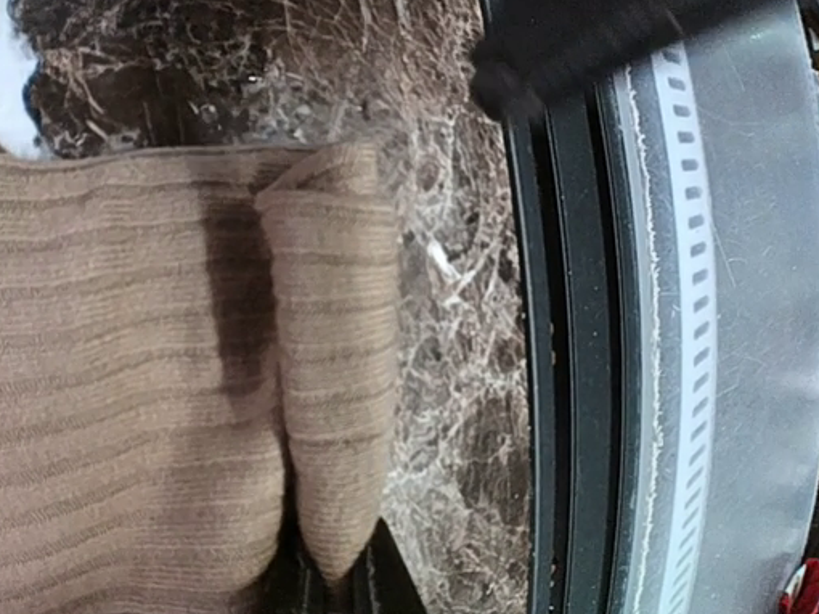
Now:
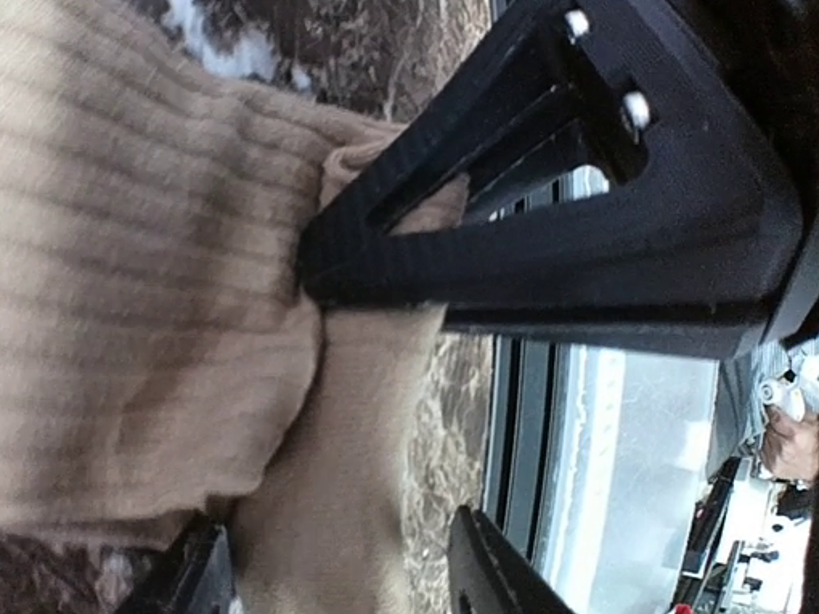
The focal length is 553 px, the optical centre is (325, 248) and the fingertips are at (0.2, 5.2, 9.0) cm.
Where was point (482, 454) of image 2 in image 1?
[526, 515]
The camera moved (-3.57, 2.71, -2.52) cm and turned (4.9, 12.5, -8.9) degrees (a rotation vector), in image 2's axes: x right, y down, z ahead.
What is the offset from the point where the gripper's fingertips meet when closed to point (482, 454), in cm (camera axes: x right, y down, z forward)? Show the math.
Match in image 1: (526, 515)
Lens distortion: too large to triangulate
Depth by eye ≈ 16.0 cm
Right of the camera ≈ 4.9 cm
Down from the camera ≈ 6.4 cm
From the fingertips = (right, down, depth) - fingertips = (4.9, 6.4, 16.0) - (0.2, 5.2, 9.0) = (4.7, 1.2, 7.0) cm
Would closing now pinch that exact spot? no
